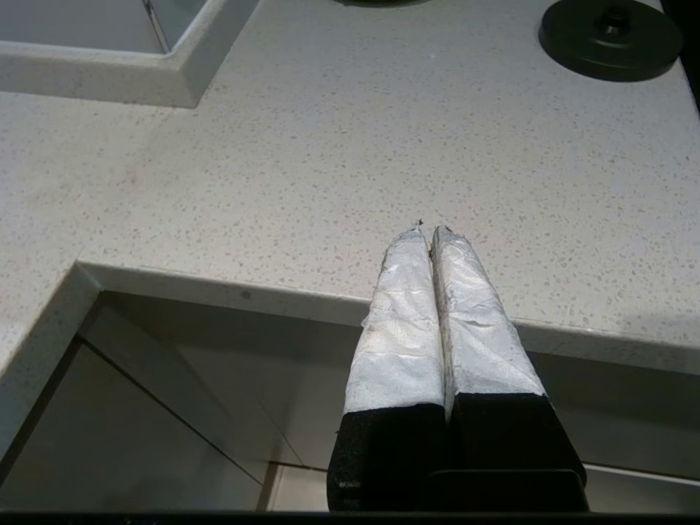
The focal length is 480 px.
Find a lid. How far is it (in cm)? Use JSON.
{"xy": [610, 39], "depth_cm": 47.5}
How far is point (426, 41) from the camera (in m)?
0.50
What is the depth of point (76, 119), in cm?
43.2
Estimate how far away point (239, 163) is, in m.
0.40
